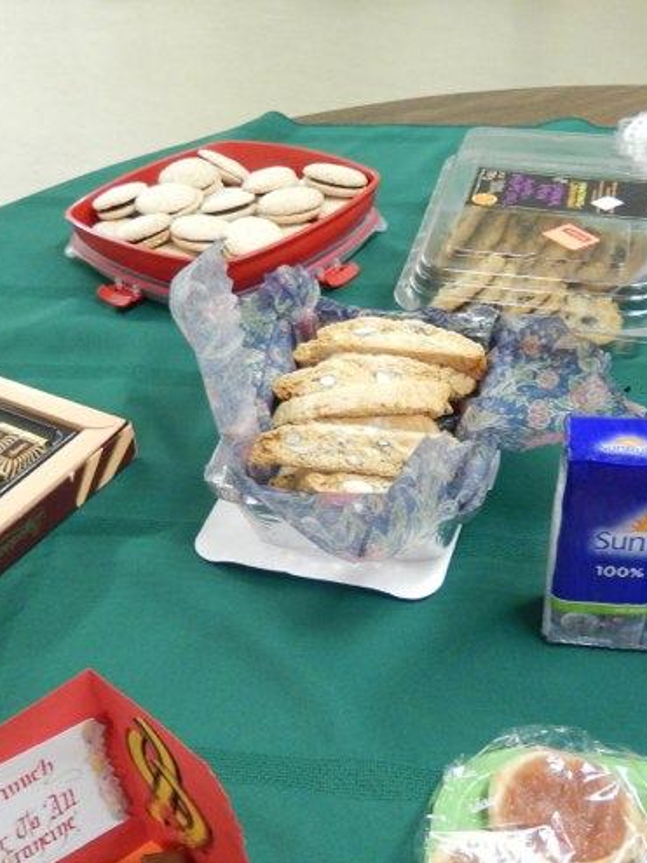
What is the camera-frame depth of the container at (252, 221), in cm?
88.8
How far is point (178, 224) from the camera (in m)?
0.862
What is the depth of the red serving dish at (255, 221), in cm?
88.8
